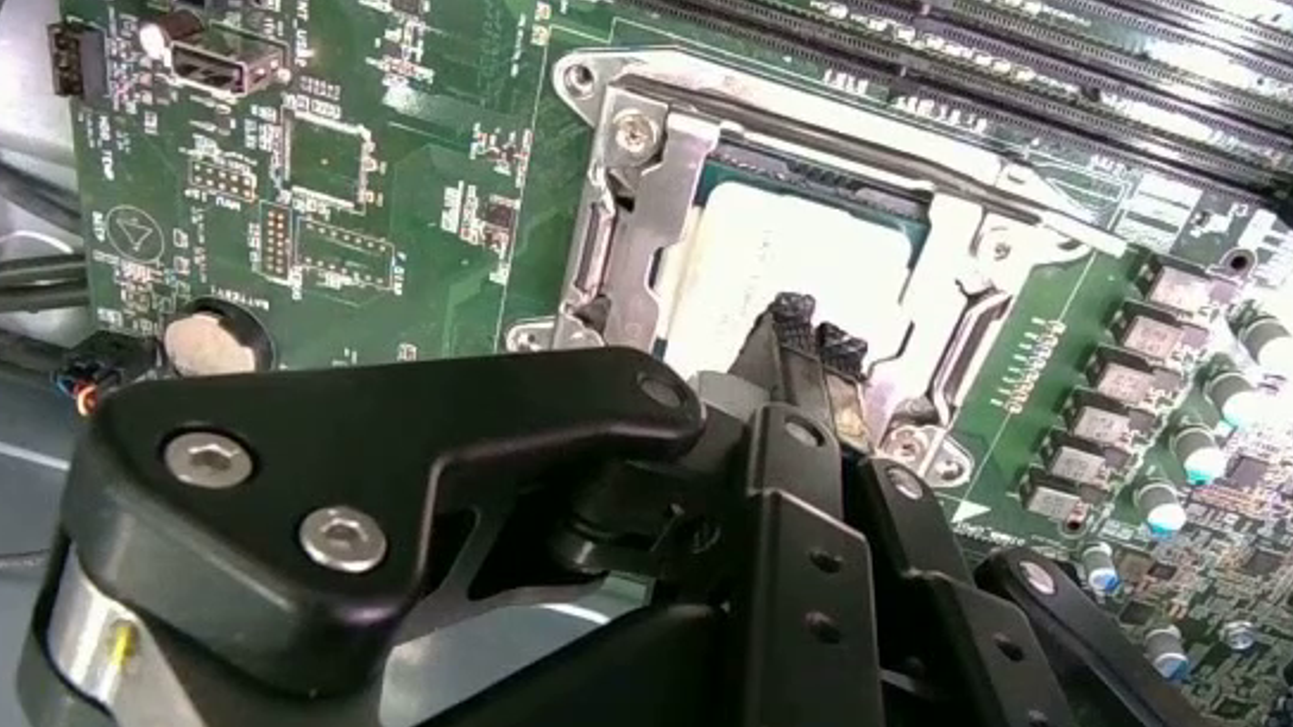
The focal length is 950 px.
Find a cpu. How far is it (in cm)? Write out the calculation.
Position in the image: (764, 260)
Opposite edges: (657, 286), (911, 248)
Apparent size = sqrt((911 - 657)**2 + (286 - 248)**2) = 257 px
True size ~ 4.8 cm
Distance = focal length * true size / apparent size = 950 * 4.8 / 257 = 17.7 cm
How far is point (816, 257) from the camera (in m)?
0.173
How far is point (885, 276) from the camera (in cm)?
17.5
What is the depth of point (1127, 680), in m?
0.105
